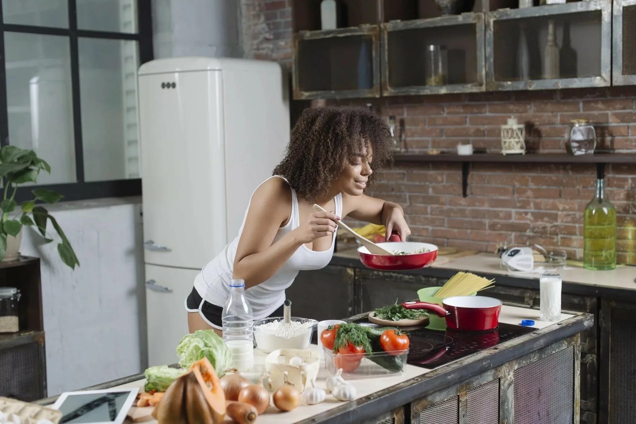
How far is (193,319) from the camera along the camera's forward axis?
2.83m

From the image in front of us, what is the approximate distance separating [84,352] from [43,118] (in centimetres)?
139

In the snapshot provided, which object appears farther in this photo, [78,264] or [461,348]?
[78,264]

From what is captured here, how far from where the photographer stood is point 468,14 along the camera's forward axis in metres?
3.91

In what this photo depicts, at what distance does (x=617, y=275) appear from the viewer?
11.6ft

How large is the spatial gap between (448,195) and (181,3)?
6.82 feet

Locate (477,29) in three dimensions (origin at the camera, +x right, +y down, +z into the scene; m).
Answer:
(0.82, -0.94, 3.87)

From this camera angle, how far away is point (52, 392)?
4277mm

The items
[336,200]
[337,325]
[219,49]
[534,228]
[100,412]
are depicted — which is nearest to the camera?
[100,412]

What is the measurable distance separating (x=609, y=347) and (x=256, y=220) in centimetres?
179

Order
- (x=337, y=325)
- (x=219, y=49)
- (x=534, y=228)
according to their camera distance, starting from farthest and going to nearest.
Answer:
(x=219, y=49) → (x=534, y=228) → (x=337, y=325)

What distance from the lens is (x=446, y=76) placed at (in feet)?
13.3

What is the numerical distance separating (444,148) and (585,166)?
847mm

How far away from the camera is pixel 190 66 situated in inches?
168

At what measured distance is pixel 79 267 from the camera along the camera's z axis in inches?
169

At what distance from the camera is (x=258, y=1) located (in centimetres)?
517

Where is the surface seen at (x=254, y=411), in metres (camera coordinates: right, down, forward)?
(-0.14, 0.45, 1.68)

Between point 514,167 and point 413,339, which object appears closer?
point 413,339

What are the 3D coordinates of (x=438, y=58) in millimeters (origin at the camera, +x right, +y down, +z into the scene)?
(653, -830, 4066)

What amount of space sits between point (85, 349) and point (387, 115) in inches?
90.2

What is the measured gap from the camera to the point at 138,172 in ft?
16.0

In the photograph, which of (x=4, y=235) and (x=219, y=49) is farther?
(x=219, y=49)

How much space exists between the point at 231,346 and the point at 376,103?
2888mm
